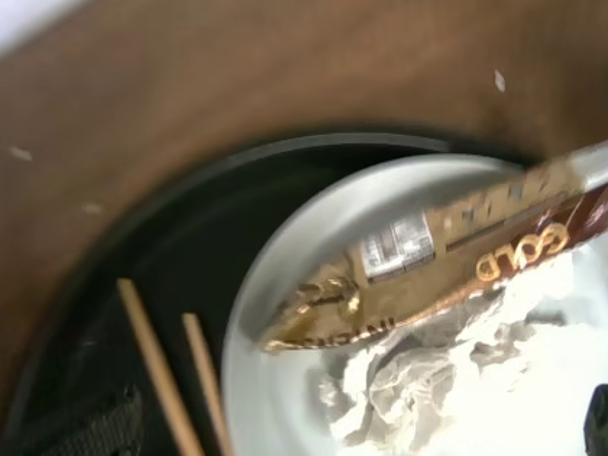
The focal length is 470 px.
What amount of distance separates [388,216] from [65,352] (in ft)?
0.616

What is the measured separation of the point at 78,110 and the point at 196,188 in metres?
0.111

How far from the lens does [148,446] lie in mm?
248

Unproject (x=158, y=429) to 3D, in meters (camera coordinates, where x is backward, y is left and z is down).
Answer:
(-0.247, 0.073, 0.102)

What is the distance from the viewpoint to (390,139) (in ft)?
0.670

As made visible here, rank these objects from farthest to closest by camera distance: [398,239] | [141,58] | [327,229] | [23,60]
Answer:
[23,60], [141,58], [327,229], [398,239]

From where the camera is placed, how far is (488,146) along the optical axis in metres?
0.198

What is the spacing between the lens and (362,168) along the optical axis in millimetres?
218

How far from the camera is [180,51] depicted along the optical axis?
0.277 meters

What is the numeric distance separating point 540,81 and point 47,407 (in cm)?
30.0

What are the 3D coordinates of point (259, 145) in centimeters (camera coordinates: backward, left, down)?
(-22.8, 2.0, -3.9)

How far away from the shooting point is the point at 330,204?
0.678ft

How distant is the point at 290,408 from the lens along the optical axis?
220 mm

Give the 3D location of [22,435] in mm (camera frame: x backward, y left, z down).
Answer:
(-74, 41, 31)

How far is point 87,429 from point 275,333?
127 mm

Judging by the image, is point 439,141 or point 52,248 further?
point 52,248

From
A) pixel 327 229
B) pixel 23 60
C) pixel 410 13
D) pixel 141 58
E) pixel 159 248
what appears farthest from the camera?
pixel 23 60

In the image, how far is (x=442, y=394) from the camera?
0.199 meters

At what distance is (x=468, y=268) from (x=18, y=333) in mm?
260

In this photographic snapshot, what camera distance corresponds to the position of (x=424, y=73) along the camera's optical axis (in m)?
0.225

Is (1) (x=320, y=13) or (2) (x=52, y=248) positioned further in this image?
(2) (x=52, y=248)

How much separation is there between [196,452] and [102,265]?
106mm
